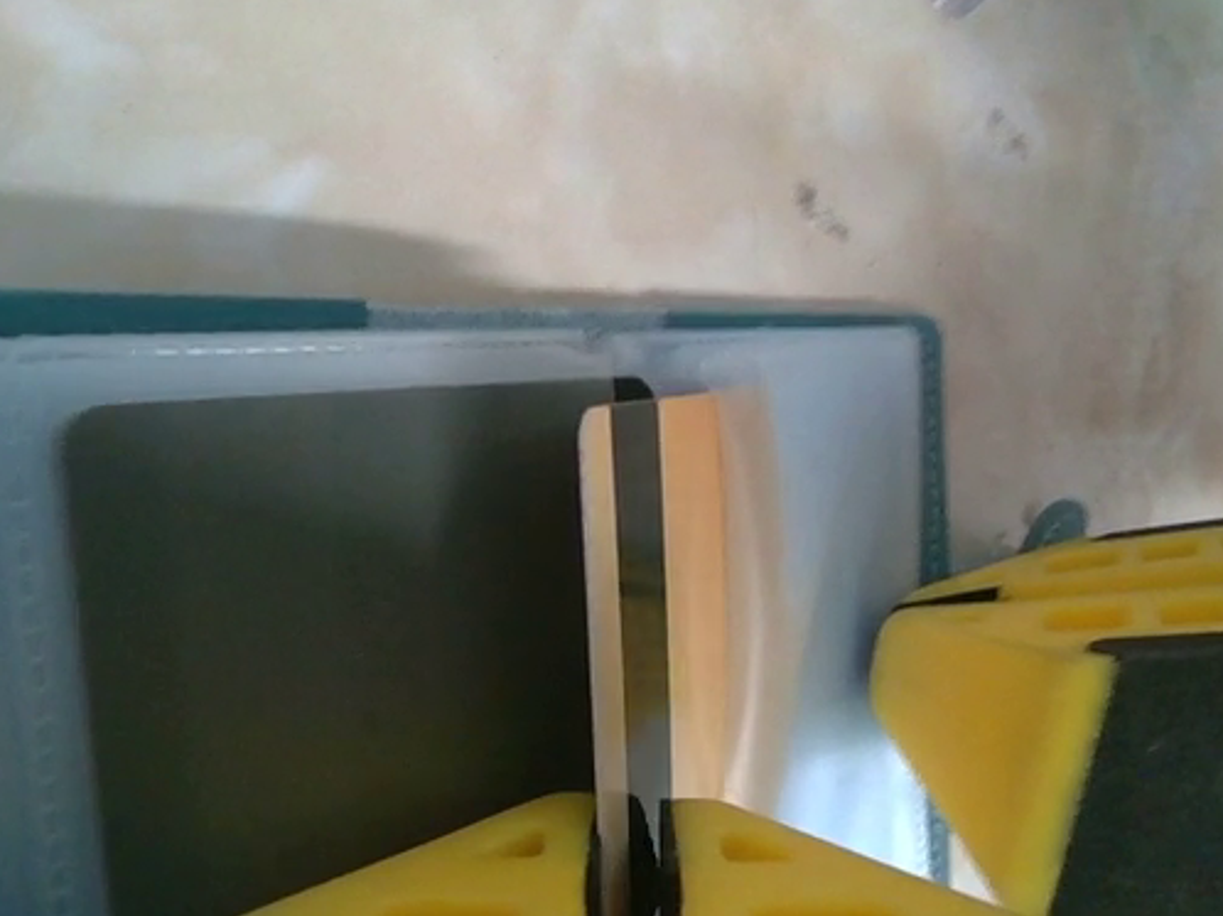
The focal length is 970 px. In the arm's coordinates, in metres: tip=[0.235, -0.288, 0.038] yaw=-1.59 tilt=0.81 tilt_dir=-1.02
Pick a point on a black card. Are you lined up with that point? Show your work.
Black card: at (327, 632)
Where the gripper would land, going straight down: (638, 844)
Gap right in the picture ≈ -0.024 m
Gap up in the picture ≈ 0.022 m
Picture right, in the arm's axes = (cos(yaw), sin(yaw)) = (cos(-1.59), sin(-1.59)) = (-0.019, -1.000)
Picture up, in the arm's axes = (-sin(yaw), cos(yaw)) = (1.000, -0.019)
Move = gap right · picture right + gap up · picture up = -0.024 · (-0.019, -1.000) + 0.022 · (1.000, -0.019) = (0.022, 0.024) m
New position = tip + move = (0.235, -0.288) + (0.022, 0.024) = (0.257, -0.264) m
Distance to move = √(0.022² + 0.024²) = 0.033 m
Lined up (within 0.02 m)? 0.033 ≥ 0.02, so no
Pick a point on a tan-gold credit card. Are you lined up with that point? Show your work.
Tan-gold credit card: at (696, 558)
Where the gripper would land, going straight down: (638, 844)
Gap right in the picture ≈ 0.021 m
Gap up in the picture ≈ 0.025 m
Picture right, in the arm's axes = (cos(yaw), sin(yaw)) = (cos(-1.59), sin(-1.59)) = (-0.019, -1.000)
Picture up, in the arm's axes = (-sin(yaw), cos(yaw)) = (1.000, -0.019)
Move = gap right · picture right + gap up · picture up = 0.021 · (-0.019, -1.000) + 0.025 · (1.000, -0.019) = (0.025, -0.021) m
New position = tip + move = (0.235, -0.288) + (0.025, -0.021) = (0.260, -0.309) m
Distance to move = √(0.025² + (-0.021)²) = 0.033 m
Lined up (within 0.02 m)? 0.033 ≥ 0.02, so no
